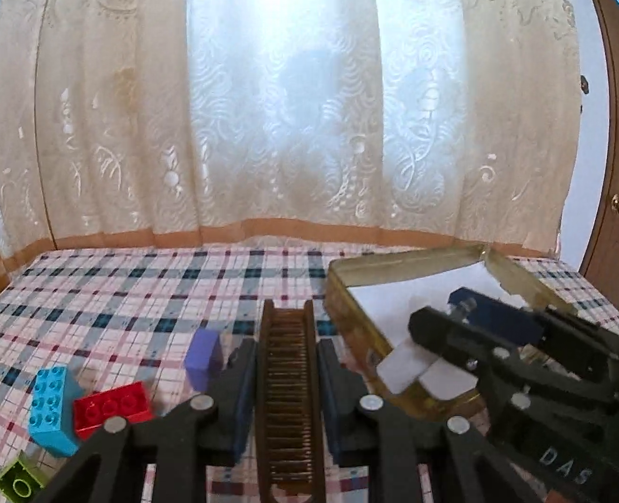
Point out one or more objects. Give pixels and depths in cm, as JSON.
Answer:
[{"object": "brown comb", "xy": [291, 406], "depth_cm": 9.2}]

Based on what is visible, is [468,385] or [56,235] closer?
[468,385]

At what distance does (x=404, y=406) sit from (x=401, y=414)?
0.129m

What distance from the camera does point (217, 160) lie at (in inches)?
14.84

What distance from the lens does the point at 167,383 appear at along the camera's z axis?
0.202 metres

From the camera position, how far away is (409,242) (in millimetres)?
475

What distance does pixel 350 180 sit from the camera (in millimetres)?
412

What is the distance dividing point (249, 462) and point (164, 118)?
1.315 ft

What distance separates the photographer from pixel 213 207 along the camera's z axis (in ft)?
1.331

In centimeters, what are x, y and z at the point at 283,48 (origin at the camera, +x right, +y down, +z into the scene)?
(-3.0, -29.4, 34.2)

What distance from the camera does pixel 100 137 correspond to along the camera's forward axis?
331 mm

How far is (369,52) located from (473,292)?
1.104 ft

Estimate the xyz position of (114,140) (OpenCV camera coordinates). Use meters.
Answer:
(-0.286, -0.175, 0.340)

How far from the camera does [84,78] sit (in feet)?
0.903

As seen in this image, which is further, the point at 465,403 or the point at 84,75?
the point at 84,75

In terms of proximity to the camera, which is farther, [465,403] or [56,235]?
[56,235]

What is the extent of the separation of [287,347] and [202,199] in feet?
1.112

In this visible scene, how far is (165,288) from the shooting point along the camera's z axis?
325 mm
